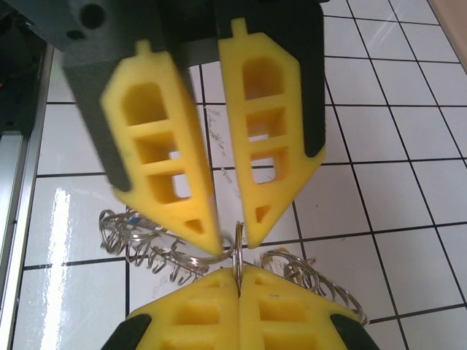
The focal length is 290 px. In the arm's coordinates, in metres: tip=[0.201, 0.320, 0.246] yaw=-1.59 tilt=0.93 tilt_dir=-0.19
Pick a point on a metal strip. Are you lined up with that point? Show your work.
Metal strip: at (17, 253)
Where the gripper would land if lowered straight down: (189, 307)
Offset right in the picture: about -0.176 m
Offset up in the picture: about 0.050 m
Picture right, in the arm's axes = (cos(yaw), sin(yaw)) = (cos(-1.59), sin(-1.59)) = (-0.019, -1.000)
Picture up, in the arm's axes = (-sin(yaw), cos(yaw)) = (1.000, -0.019)
Move = offset right * picture right + offset up * picture up = -0.176 * (-0.019, -1.000) + 0.050 * (1.000, -0.019) = (0.053, 0.175) m
Target = tip + move = (0.201, 0.320) + (0.053, 0.175) = (0.254, 0.495) m
Length of the move = sqrt(0.053^2 + 0.175^2) = 0.183 m
Lined up (within 0.02 m)? 0.183 >= 0.02, so no
